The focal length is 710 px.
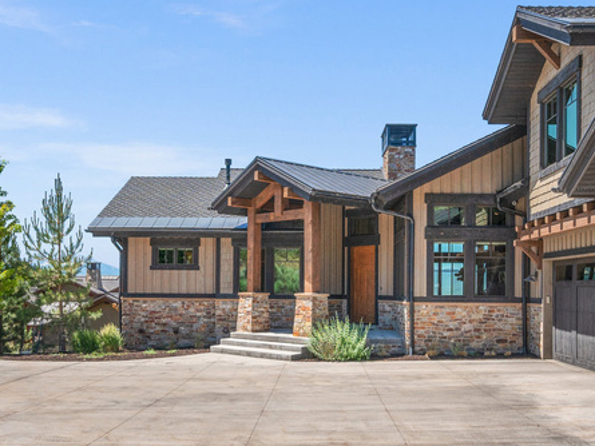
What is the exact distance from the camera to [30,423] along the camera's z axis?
9.52 metres

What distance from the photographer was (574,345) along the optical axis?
14.9 meters

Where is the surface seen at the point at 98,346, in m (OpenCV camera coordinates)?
(-5.87, 3.67, 20.89)

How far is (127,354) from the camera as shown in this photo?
19687 mm

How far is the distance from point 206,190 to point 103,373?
12.6 meters

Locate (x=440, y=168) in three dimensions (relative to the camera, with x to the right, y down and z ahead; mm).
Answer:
(3600, -1333, 17947)

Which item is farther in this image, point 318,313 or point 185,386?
point 318,313

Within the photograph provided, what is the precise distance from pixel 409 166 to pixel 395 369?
7.06m

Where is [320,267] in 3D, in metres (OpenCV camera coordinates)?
(0.63, 1.26, 19.56)

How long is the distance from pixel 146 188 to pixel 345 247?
29.5 ft

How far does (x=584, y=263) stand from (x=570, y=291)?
0.95m

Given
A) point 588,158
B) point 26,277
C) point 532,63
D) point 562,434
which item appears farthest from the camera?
point 26,277

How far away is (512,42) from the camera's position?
15.8 metres

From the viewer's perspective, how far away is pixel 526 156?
1841 cm

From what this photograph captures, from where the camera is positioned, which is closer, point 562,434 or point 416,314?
point 562,434

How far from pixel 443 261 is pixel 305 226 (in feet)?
12.3

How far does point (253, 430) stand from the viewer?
354 inches

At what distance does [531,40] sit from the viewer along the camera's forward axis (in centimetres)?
1535

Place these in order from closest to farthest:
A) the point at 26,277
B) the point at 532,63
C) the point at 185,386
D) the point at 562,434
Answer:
1. the point at 562,434
2. the point at 185,386
3. the point at 532,63
4. the point at 26,277

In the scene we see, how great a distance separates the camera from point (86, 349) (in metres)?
20.8

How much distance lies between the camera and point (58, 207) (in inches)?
927

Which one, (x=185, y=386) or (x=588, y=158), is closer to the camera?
(x=588, y=158)

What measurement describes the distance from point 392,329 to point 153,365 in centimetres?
666
